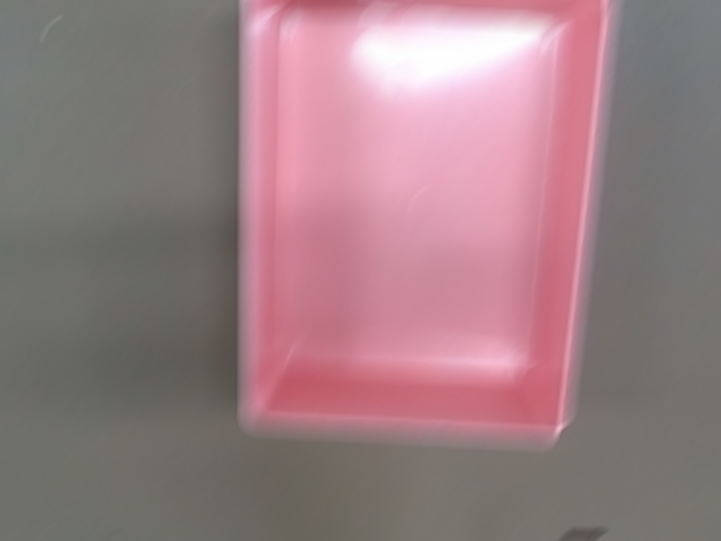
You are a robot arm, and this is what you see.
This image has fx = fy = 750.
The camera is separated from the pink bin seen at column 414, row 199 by 0.62 m.
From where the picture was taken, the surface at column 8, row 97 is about 0.62 m away.
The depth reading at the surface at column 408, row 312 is 0.64 m.
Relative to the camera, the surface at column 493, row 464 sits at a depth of 0.67 m.
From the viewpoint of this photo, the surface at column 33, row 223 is 0.64 m away.
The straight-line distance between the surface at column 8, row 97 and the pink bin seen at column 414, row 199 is 0.34 m.
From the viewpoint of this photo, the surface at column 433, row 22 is 0.58 m away.
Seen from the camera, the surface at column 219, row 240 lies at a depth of 0.63 m.
